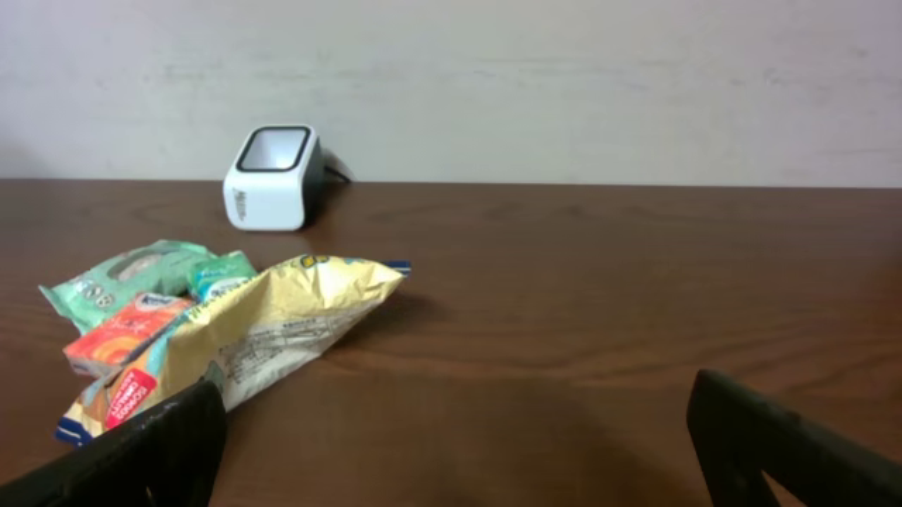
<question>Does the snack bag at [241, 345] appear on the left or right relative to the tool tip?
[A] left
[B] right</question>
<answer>A</answer>
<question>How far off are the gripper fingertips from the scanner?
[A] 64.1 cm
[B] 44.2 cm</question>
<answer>B</answer>
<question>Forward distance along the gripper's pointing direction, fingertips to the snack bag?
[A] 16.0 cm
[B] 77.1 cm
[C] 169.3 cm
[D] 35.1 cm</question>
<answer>A</answer>
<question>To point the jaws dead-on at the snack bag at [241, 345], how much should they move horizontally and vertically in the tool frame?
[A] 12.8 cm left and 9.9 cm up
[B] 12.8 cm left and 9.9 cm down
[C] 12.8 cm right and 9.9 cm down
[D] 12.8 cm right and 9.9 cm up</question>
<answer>B</answer>
